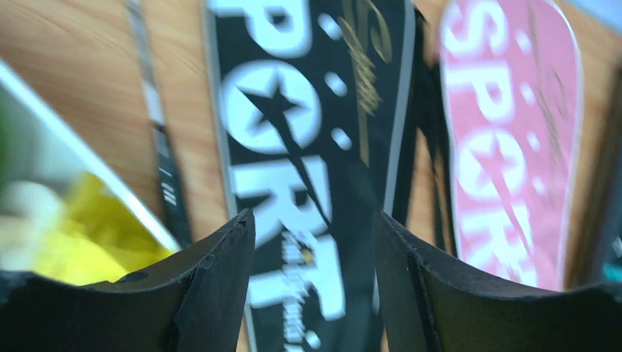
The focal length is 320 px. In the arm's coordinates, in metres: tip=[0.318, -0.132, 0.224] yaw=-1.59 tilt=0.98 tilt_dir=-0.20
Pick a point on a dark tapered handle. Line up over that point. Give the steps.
Dark tapered handle: at (172, 187)
Where the gripper would land: (264, 205)
Offset right in the image ≈ -0.094 m
Offset up in the image ≈ 0.017 m
Image right, in the arm's axes = (cos(yaw), sin(yaw)) = (cos(-1.59), sin(-1.59)) = (-0.019, -1.000)
Image up, in the arm's axes = (-sin(yaw), cos(yaw)) = (1.000, -0.019)
Move = offset right × image right + offset up × image up = -0.094 × (-0.019, -1.000) + 0.017 × (1.000, -0.019) = (0.019, 0.094) m
Goal = tip + move = (0.318, -0.132) + (0.019, 0.094) = (0.337, -0.038) m
Length of the move = √(0.019² + 0.094²) = 0.096 m
Lined up before moving (within 0.02 m)? 0.096 ≥ 0.02, so no
